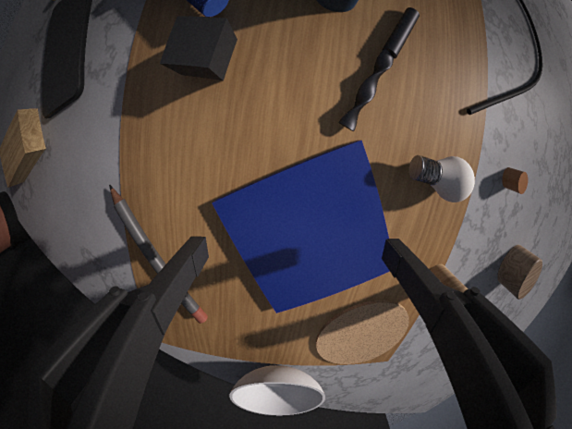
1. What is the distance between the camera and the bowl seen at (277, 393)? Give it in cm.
About 22.1 centimetres.
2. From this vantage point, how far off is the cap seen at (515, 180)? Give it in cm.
It's roughly 12.5 centimetres from the lens.
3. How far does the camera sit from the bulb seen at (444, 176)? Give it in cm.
The depth is 11.6 centimetres.
